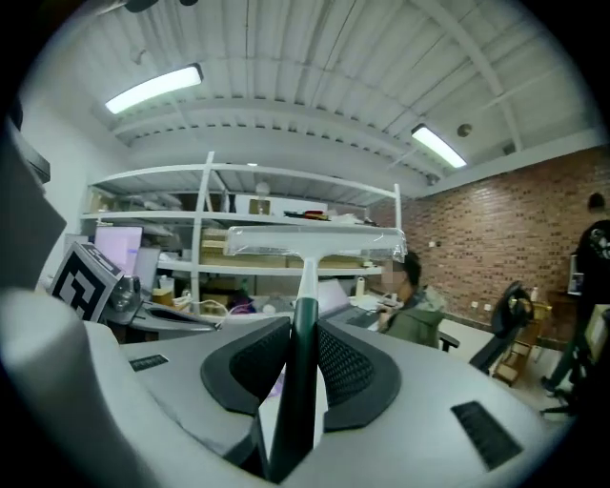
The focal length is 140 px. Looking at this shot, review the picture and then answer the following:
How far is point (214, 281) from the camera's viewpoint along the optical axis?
1.27 m

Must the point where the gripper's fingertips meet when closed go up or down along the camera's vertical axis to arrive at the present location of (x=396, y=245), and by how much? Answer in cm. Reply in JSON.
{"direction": "up", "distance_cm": 5.6}

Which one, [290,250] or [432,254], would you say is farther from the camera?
[432,254]

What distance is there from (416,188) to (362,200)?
2.13 m

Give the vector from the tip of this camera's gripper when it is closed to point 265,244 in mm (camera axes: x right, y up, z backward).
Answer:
(-40, 57, -72)

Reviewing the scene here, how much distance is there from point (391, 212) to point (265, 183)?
4232 mm

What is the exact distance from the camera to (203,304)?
1.05 m

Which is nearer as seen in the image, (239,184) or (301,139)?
(239,184)

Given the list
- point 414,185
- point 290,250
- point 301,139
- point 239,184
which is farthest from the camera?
point 414,185

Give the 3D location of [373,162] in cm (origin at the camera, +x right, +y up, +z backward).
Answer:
(137.7, 165.7, -238.8)

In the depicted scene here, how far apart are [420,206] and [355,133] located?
2733mm

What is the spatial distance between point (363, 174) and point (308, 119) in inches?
55.38

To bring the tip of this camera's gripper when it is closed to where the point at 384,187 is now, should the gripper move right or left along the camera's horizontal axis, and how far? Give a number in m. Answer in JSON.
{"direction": "right", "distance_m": 1.746}

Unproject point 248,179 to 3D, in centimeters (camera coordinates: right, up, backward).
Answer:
(-57.0, 71.5, -137.5)

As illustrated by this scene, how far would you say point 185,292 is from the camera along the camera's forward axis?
100.4cm

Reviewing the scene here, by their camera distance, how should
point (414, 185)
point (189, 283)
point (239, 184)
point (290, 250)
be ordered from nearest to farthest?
point (290, 250)
point (189, 283)
point (239, 184)
point (414, 185)

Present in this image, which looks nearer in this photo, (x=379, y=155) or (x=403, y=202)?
(x=379, y=155)

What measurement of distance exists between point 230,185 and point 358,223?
1.54 meters

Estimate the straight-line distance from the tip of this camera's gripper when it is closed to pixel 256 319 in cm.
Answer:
124.4

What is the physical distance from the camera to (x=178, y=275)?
3.460ft

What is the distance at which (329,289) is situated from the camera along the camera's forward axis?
113.4cm

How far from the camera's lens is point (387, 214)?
4.24 metres

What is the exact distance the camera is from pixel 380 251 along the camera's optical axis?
16.9 centimetres

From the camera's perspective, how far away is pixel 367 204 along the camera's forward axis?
2.05 meters

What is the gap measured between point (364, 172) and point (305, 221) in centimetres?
198.2

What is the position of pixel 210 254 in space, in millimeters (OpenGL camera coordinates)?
(-768, -62, -1074)

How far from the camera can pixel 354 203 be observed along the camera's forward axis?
6.788 feet
